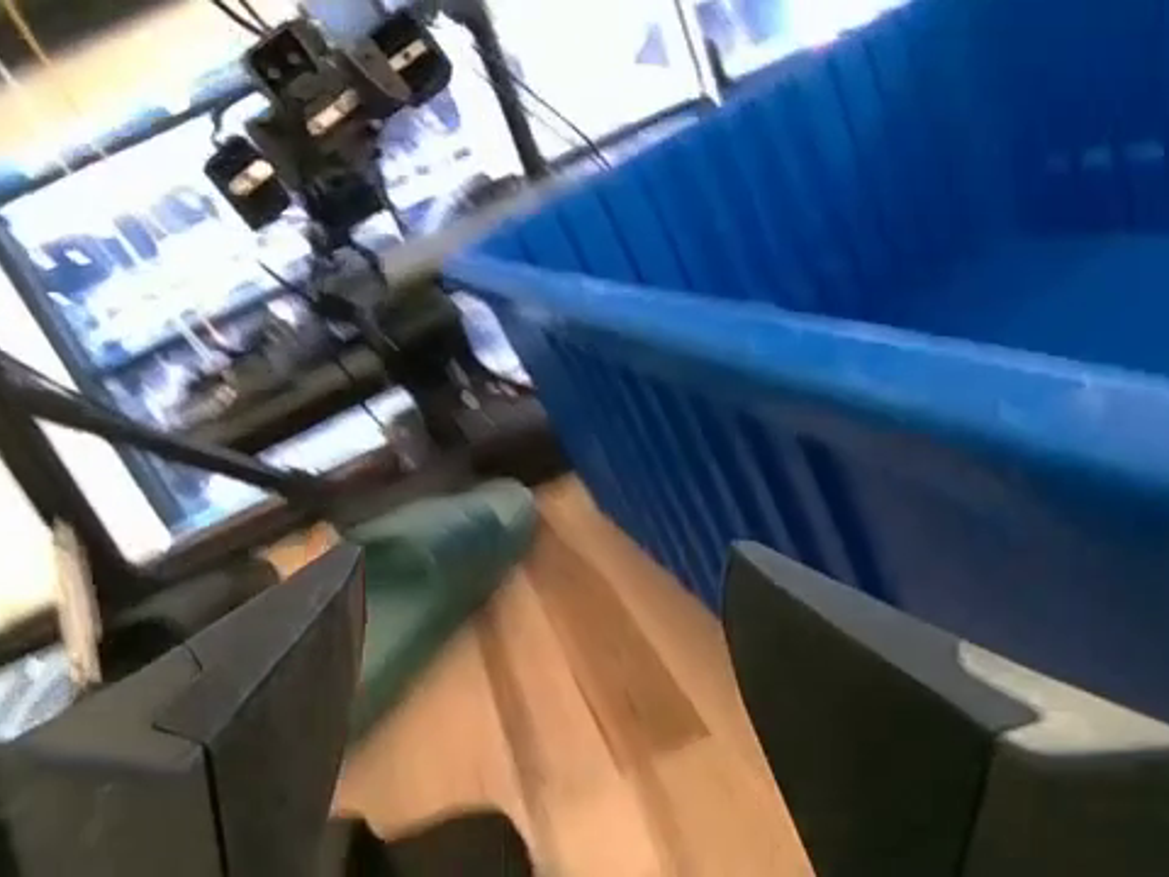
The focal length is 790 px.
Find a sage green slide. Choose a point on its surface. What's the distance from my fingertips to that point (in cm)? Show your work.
Where the fingertips would meet: pixel (553, 575), depth ≈ 10.9 cm
Sage green slide: pixel (449, 544), depth ≈ 50.4 cm
Forward = object depth − fingertip depth = 50.4 − 10.9 = 39.5 cm
Right of the fingertips ≈ -2.8 cm
Down from the fingertips ≈ 4.7 cm
Distance = √(forward² + right² + down²) = √(39.5² + (-2.8)² + 4.7²) = 39.9 cm
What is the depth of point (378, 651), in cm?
45.9
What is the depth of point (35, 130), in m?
3.272
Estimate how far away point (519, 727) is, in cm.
39.2
